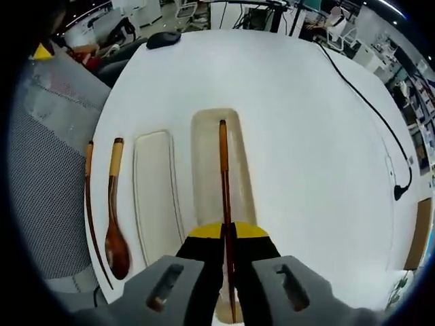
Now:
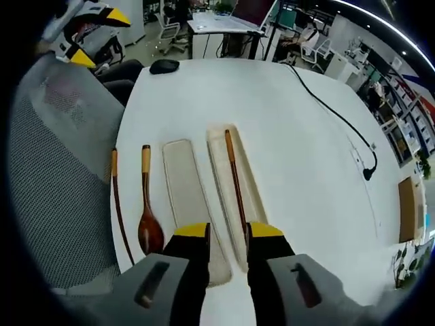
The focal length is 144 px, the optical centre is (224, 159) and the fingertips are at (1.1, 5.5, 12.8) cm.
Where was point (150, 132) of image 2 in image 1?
[131, 121]
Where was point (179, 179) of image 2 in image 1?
[148, 186]
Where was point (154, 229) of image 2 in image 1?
[120, 248]
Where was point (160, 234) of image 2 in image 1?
[126, 254]
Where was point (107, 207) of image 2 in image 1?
[82, 213]
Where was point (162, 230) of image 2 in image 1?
[129, 249]
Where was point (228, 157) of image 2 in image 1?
[218, 159]
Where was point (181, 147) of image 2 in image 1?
[156, 140]
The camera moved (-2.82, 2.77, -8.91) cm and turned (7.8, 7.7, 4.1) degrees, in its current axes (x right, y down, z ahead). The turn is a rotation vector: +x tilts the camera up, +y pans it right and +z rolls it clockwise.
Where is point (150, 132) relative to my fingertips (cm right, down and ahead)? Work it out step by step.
Match in image 1: (131, 121)
Lens distortion: too large to triangulate
Depth ≈ 24.9 cm
Right of the camera ≈ -14.3 cm
Down from the camera ≈ -5.1 cm
From the fingertips = (right, down, depth) - fingertips = (-14.3, -5.1, 24.9) - (1.1, 5.5, 12.8) = (-15.4, -10.6, 12.1) cm
Between the fingers? no
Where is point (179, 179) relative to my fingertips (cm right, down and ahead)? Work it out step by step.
Match in image 1: (148, 186)
Lens distortion: too large to triangulate
Depth ≈ 21.2 cm
Right of the camera ≈ -7.0 cm
Down from the camera ≈ 3.1 cm
From the fingertips = (right, down, depth) - fingertips = (-7.0, 3.1, 21.2) - (1.1, 5.5, 12.8) = (-8.1, -2.4, 8.4) cm
Between the fingers? no
